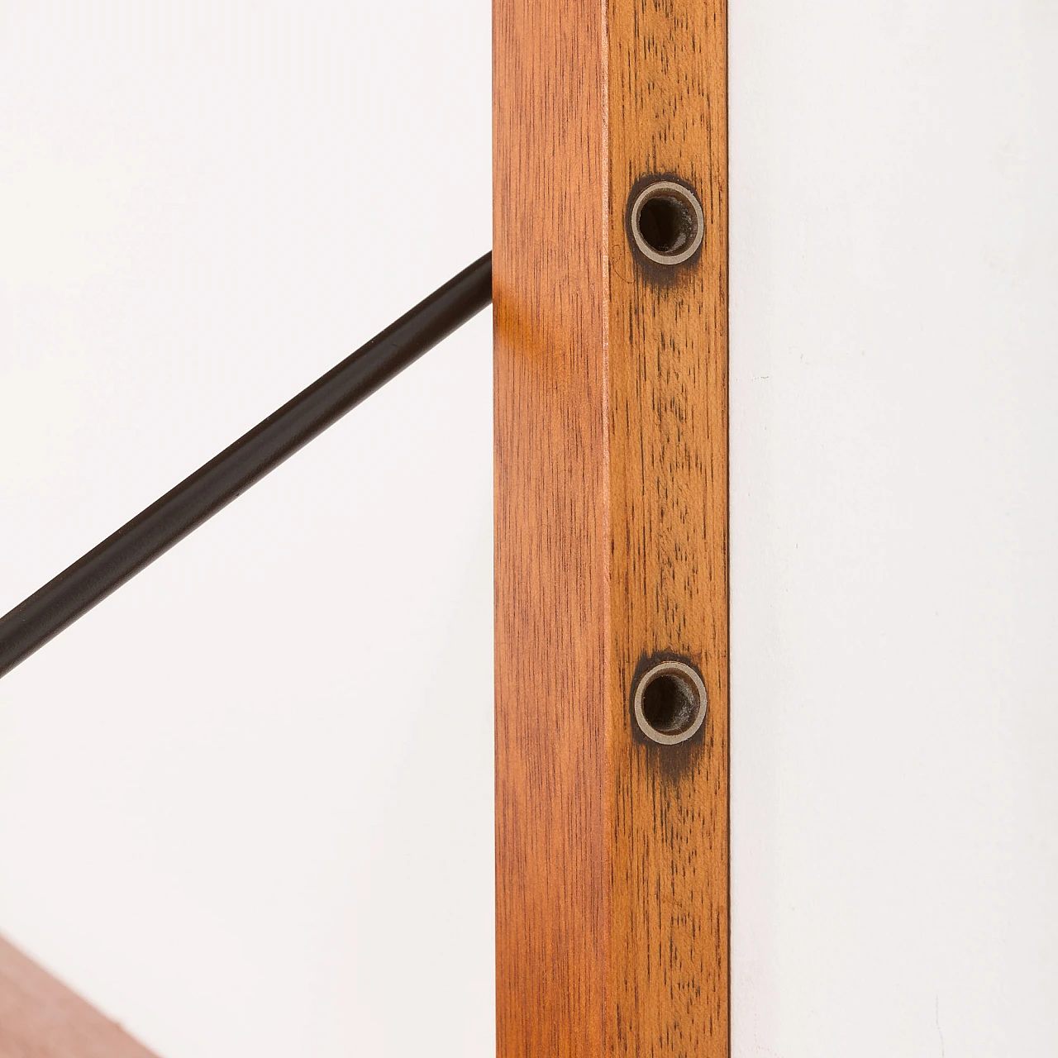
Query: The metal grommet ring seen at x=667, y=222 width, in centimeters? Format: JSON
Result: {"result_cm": 1.0}
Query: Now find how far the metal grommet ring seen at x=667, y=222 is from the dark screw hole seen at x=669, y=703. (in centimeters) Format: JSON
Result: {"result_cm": 5.7}
